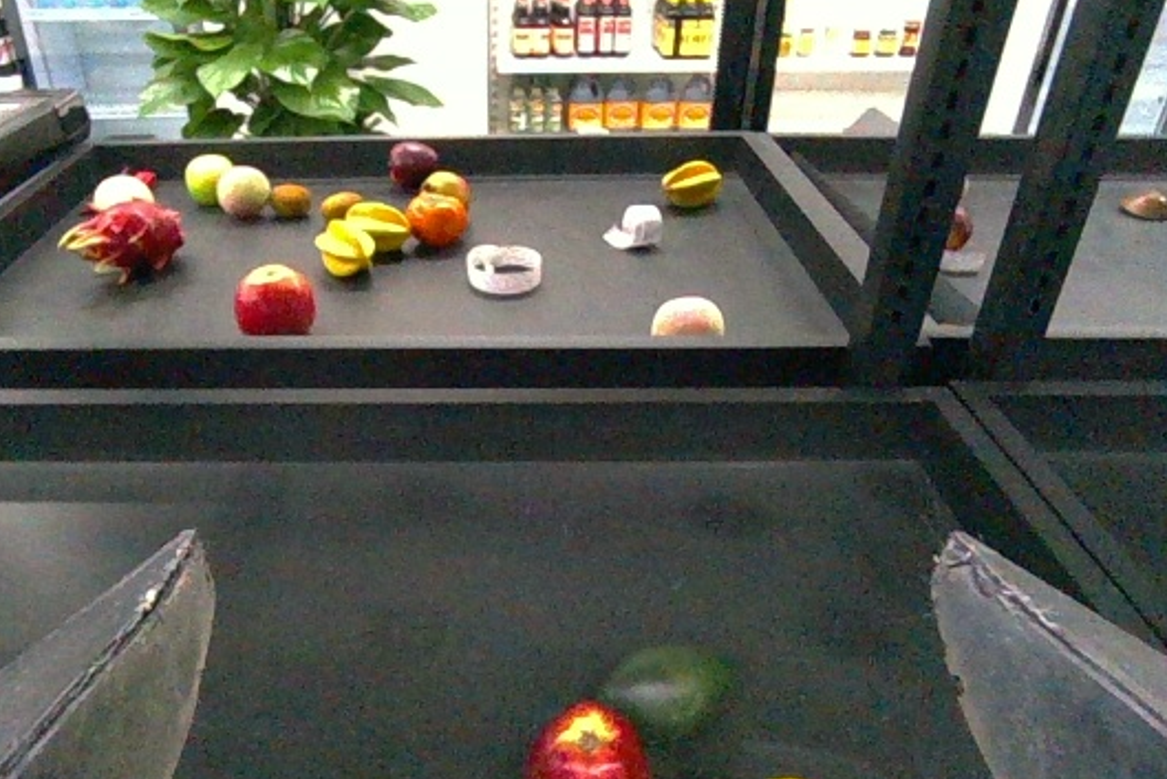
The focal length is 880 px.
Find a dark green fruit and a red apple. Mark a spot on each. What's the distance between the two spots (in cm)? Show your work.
Dark green fruit: pixel (669, 687), depth ≈ 57.5 cm
Red apple: pixel (272, 296), depth ≈ 103.0 cm
Gap across the image ≈ 46.7 cm
Depth gap = 103.0 − 57.5 = 45.5 cm
Straight-line distance = √(gap across the image² + depth gap²) = √(46.7² + 45.5²) = 65.2 cm
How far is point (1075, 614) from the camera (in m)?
0.080
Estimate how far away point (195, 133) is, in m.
2.278
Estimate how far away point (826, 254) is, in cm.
113.5
